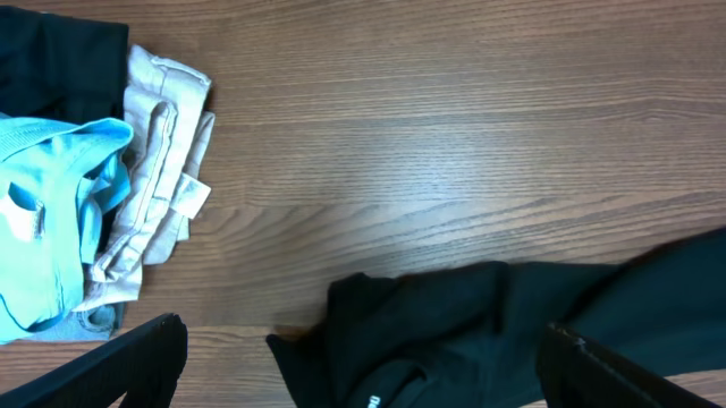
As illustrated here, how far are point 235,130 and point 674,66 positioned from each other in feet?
1.568

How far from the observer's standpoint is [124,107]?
0.322 meters

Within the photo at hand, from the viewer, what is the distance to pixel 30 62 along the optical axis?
0.978 ft

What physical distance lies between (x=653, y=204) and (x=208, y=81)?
0.479 m

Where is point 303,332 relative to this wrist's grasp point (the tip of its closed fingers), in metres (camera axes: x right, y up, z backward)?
(-0.062, -0.099, -0.287)

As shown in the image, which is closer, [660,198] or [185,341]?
[185,341]

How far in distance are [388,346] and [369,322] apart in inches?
1.19

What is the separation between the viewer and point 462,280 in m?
0.380

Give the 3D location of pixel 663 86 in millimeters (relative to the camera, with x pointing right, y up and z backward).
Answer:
(322, 128, -393)

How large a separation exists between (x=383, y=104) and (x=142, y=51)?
23.9 cm

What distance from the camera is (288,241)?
38.6 centimetres

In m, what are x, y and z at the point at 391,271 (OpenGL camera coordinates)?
(0.029, -0.069, -0.385)

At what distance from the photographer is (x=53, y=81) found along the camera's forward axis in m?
0.304

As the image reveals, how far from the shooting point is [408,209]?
388 millimetres

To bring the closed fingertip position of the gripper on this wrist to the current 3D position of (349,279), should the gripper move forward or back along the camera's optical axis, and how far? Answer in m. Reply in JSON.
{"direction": "forward", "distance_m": 0.289}

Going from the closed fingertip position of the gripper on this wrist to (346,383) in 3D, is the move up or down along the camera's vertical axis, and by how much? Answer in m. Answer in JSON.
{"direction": "down", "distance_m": 0.139}

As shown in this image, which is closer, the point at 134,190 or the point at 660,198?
the point at 134,190

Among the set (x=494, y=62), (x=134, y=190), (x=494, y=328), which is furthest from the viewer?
(x=494, y=62)

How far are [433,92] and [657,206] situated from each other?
0.875 feet

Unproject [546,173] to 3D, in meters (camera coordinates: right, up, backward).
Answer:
(0.193, 0.033, -0.389)

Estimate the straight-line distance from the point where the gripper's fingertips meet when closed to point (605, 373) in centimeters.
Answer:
5.3

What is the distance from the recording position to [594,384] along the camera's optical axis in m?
0.073

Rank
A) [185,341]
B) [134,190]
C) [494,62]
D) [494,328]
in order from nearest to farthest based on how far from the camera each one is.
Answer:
[185,341], [134,190], [494,328], [494,62]

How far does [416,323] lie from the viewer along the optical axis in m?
0.372

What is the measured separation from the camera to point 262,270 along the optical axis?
0.385m

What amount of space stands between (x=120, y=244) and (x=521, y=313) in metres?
0.384
